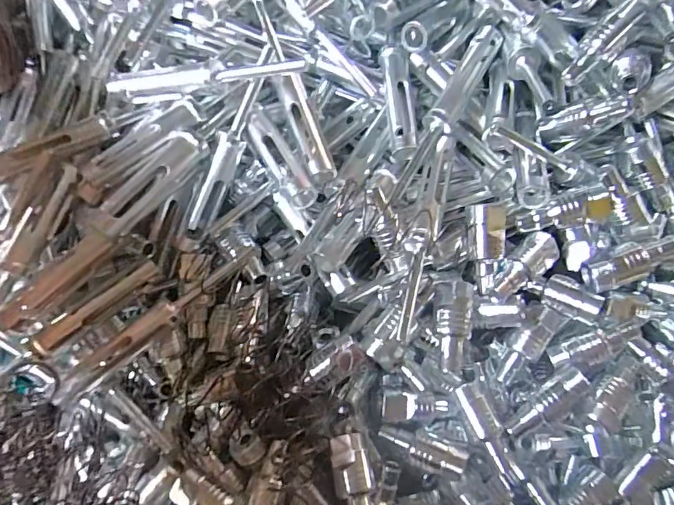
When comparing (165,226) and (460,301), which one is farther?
(165,226)

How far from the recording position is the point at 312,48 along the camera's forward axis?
0.321 meters

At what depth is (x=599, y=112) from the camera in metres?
0.268

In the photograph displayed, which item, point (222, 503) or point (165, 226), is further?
point (165, 226)

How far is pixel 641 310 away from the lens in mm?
268

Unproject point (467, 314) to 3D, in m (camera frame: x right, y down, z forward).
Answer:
(0.073, 0.035, 0.258)

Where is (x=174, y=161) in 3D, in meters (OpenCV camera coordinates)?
(-0.092, -0.051, 0.282)

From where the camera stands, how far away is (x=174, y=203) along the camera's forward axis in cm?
30.9

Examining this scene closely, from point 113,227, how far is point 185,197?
2.26 inches

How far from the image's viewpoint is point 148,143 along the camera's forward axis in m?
0.292

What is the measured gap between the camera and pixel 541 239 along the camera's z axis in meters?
0.268

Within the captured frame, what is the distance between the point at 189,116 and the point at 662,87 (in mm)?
281

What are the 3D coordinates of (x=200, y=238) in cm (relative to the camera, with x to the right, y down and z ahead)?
(-8.4, -0.8, 30.3)

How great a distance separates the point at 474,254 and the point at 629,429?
15.6 cm

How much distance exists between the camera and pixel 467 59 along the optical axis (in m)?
0.300

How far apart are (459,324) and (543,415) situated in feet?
0.224

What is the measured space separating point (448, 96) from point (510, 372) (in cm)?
17.2

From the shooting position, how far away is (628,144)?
0.274m

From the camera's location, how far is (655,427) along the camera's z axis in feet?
0.944

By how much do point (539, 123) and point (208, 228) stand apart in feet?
0.711
